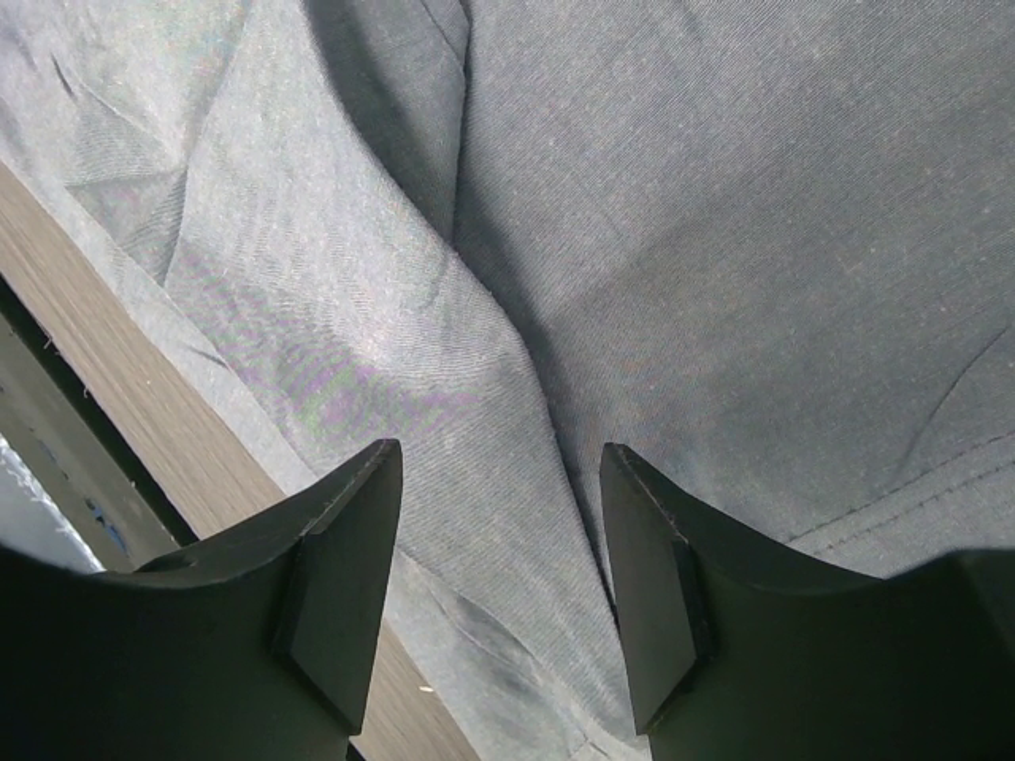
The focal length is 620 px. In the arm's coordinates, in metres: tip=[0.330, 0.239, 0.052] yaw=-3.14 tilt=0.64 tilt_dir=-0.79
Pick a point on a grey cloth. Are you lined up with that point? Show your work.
Grey cloth: at (505, 237)
Going straight down, the gripper lands at: (546, 408)
Gap right in the picture ≈ -0.014 m
Gap up in the picture ≈ 0.046 m
Picture right, in the arm's axes = (cos(yaw), sin(yaw)) = (cos(-3.14), sin(-3.14)) = (-1.000, -0.002)
Picture up, in the arm's axes = (-sin(yaw), cos(yaw)) = (0.002, -1.000)
Move = gap right · picture right + gap up · picture up = -0.014 · (-1.000, -0.002) + 0.046 · (0.002, -1.000) = (0.014, -0.046) m
Target = tip + move = (0.330, 0.239) + (0.014, -0.046) = (0.344, 0.193) m
Distance to move = √(0.014² + (-0.046)²) = 0.048 m
Lined up (within 0.02 m)? 0.048 ≥ 0.02, so no
